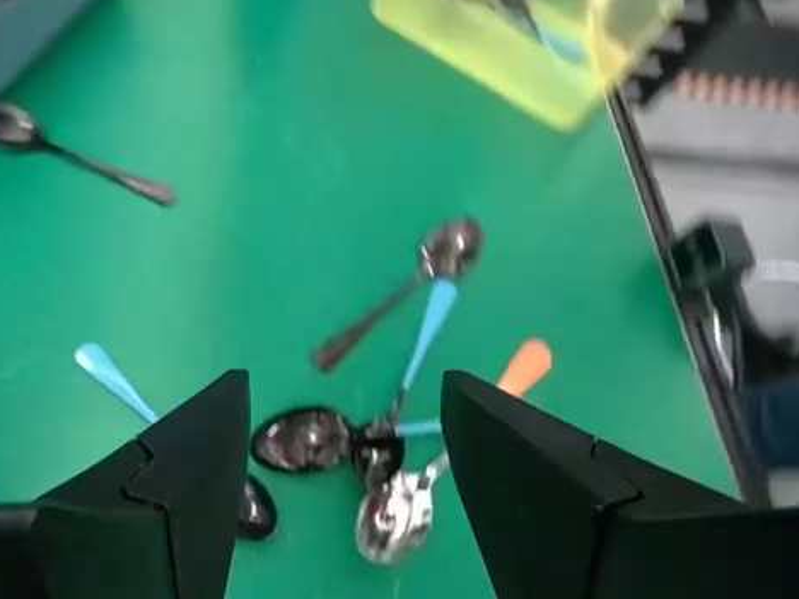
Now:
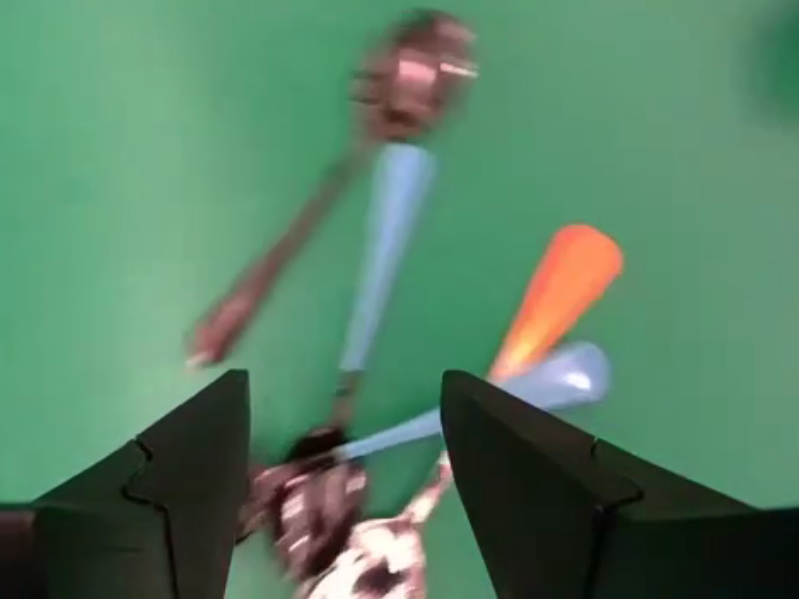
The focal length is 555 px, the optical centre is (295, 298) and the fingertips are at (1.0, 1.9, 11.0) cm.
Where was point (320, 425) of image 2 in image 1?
[381, 415]
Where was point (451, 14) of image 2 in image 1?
[476, 221]
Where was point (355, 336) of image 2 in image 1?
[410, 370]
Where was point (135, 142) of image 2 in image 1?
[295, 246]
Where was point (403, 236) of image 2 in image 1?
[440, 324]
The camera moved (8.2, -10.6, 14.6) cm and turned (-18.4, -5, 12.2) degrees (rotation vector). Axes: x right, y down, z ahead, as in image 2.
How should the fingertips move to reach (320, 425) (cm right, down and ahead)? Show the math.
Same point in image 1: (381, 415)
Lens distortion: small
Without the rotation = (381, 415) rotated by (18.4, 5, -12.2) degrees = (434, 210)
Shift in y = 210 - 425 = -215 px
Pixels from centre = 210 - 298 = -88 px
Depth = (focal length * move down - pixels from centre * move ahead) / shift = (555 * (-10.6) - (-88) * 14.6) / (-215) = (-5883 - (-1284.8)) / (-215) = -4598.2 / (-215) = 21.4 cm
Right of the camera = (x - centre x) * depth / focal length = (320 - 295) * 21.4 / 555 = 1.0 cm
Down from the camera = (y - centre y) * depth / focal length = (425 - 298) * 21.4 / 555 = 4.9 cm
From the fingertips = (right, down, depth) - fingertips = (1.0, 4.9, 21.4) - (1.0, 1.9, 11.0) = (0.0, 3.0, 10.4) cm
Is that point where the fingertips would close? no
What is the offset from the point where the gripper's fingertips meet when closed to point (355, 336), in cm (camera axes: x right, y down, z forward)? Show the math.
Same point in image 1: (410, 370)
Lens distortion: small
Without the rotation = (410, 370) rotated by (18.4, 5, -12.2) degrees = (458, 158)
Shift in y = 158 - 336 = -178 px
Pixels from centre = 158 - 298 = -140 px
Depth = (focal length * move down - pixels from centre * move ahead) / shift = (555 * (-10.6) - (-140) * 14.6) / (-178) = (-5883 - (-2044)) / (-178) = -3839 / (-178) = 21.6 cm
Right of the camera = (x - centre x) * depth / focal length = (355 - 295) * 21.6 / 555 = 2.3 cm
Down from the camera = (y - centre y) * depth / focal length = (336 - 298) * 21.6 / 555 = 1.5 cm
From the fingertips = (right, down, depth) - fingertips = (2.3, 1.5, 21.6) - (1.0, 1.9, 11.0) = (1.3, -0.4, 10.6) cm
Is that point where the fingertips would close? no
